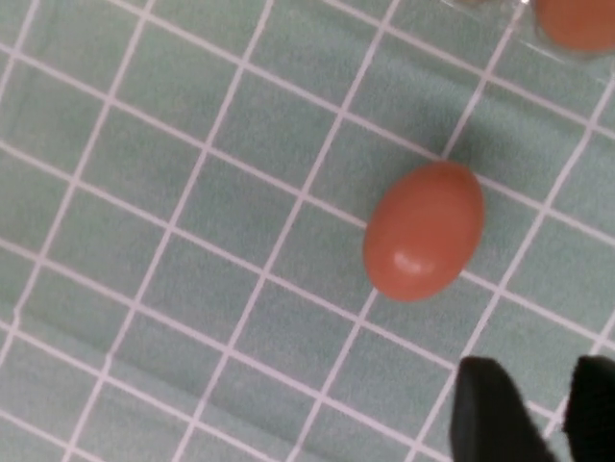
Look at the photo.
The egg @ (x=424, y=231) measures 4.0 cm across.
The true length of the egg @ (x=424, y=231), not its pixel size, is 5.7 cm.
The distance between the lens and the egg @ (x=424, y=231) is 21.6 cm.
